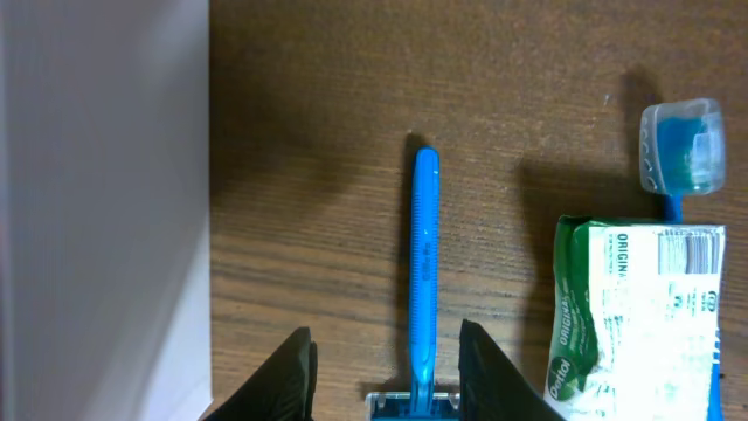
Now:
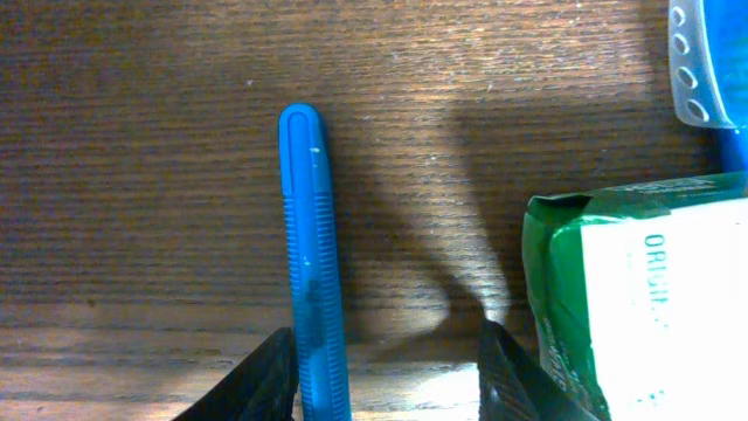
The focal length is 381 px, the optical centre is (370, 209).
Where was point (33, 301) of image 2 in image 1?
[252, 237]
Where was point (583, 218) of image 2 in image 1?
[590, 222]
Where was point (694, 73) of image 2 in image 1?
[651, 163]
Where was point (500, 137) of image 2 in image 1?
[544, 182]
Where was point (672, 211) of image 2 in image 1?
[632, 224]
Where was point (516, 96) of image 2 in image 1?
[555, 161]
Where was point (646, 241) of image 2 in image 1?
[619, 236]
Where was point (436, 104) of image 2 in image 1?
[511, 159]
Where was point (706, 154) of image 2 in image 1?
[654, 210]
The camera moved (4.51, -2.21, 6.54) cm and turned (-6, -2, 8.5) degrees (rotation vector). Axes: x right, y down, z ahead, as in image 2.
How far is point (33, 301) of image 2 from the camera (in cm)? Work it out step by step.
Match in image 1: (252, 237)
Lens distortion: small
Without the rotation = (252, 237) rotated by (6, 2, -8.5) degrees = (269, 213)
Disparity in x = 269 − 33 = 236 px
Pixels from centre = 269 − 370 = -101 px
Depth = (focal length × move right − pixels from centre × move ahead) ÷ disparity = (381 × 4.51 − (-101) × 6.54) ÷ 236 = (1718.31 − (-660.54)) ÷ 236 = 2378.85 ÷ 236 = 10.1 cm
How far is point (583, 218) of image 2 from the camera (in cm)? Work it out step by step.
Match in image 1: (590, 222)
Lens distortion: small
Without the rotation = (590, 222) rotated by (6, 2, -8.5) degrees = (606, 147)
Disparity in y = 147 − 218 = -71 px
Pixels from centre = 147 − 209 = -62 px
Depth = (focal length × move down − pixels from centre × move ahead) ÷ disparity = (381 × (-2.21) − (-62) × 6.54) ÷ (-71) = (-842.01 − (-405.48)) ÷ (-71) = -436.53 ÷ (-71) = 6.1 cm
